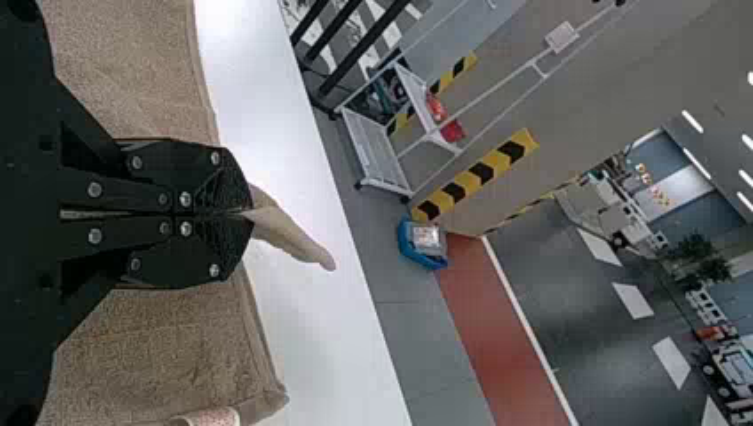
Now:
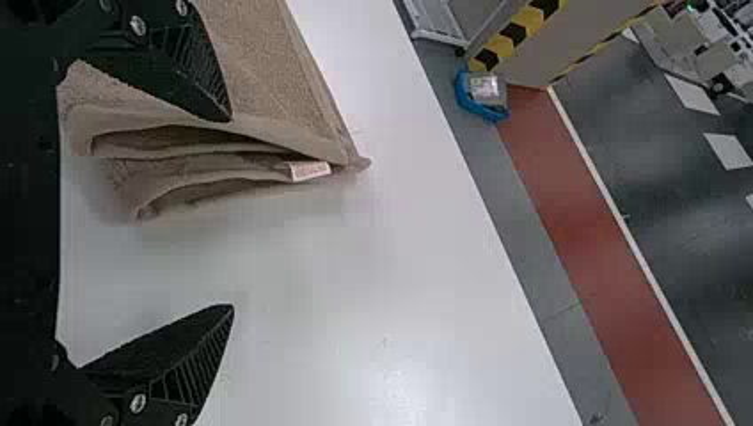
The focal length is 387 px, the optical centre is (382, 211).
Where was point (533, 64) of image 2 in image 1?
[470, 218]
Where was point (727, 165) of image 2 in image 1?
[634, 315]
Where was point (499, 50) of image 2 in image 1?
[441, 204]
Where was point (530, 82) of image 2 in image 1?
[466, 232]
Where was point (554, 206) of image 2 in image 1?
[489, 360]
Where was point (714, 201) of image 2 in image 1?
[627, 351]
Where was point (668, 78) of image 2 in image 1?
[580, 232]
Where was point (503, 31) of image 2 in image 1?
[445, 188]
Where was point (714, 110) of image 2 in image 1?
[617, 262]
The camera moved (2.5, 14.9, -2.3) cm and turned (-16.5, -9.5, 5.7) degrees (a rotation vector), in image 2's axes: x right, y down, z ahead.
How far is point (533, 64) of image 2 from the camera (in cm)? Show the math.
Same point in image 1: (470, 218)
Lens distortion: small
With the camera's turn undone = (470, 218) rotated by (16.5, 9.5, -5.7) degrees = (541, 88)
Disparity in y = 88 - 64 = 24 px
Pixels from centre = 88 - 211 = -123 px
Depth = (focal length × move down - pixels from centre × move ahead) / disparity = (387 × 14.9 - (-123) × (-2.3)) / 24 = (5766.3 - 282.9) / 24 = 5483.4 / 24 = 228.5 cm
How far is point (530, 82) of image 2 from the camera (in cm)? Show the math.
Same point in image 1: (466, 232)
Lens distortion: small
With the camera's turn undone = (466, 232) rotated by (16.5, 9.5, -5.7) degrees = (536, 104)
Disparity in y = 104 - 82 = 22 px
Pixels from centre = 104 - 211 = -107 px
Depth = (focal length × move down - pixels from centre × move ahead) / disparity = (387 × 14.9 - (-107) × (-2.3)) / 22 = (5766.3 - 246.1) / 22 = 5520.2 / 22 = 250.9 cm
